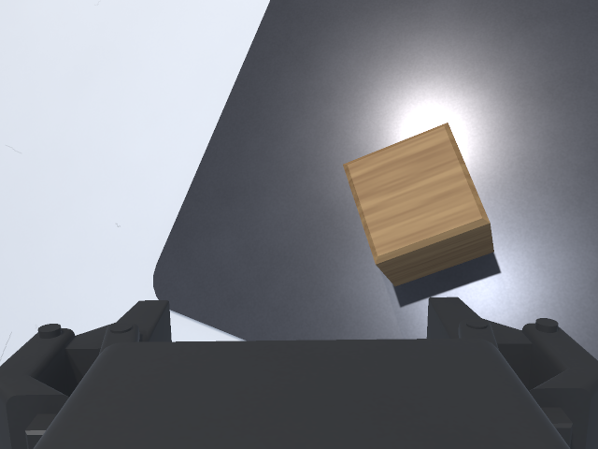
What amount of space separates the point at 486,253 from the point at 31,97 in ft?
0.66

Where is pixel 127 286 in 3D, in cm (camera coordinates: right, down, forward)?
(-6.1, 2.2, 21.8)

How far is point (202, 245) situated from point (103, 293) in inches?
1.66

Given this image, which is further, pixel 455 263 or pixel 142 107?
pixel 142 107

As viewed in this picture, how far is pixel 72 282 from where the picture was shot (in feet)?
0.74

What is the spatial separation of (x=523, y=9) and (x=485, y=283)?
9.2 centimetres

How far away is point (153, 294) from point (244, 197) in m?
0.05

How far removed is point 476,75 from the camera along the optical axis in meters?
0.20

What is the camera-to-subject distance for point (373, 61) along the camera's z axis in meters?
0.21

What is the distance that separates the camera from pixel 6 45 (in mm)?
279

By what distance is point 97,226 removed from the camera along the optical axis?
231 mm

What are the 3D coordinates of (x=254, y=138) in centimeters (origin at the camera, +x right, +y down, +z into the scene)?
(-1.6, -3.1, 21.8)

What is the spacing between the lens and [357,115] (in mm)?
207

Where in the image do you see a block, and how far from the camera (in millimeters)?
(420,206), 158 millimeters

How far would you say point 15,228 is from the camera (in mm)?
244

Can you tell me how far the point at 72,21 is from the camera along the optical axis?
10.60 inches

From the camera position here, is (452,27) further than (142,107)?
No

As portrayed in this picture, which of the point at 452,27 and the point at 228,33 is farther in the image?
the point at 228,33
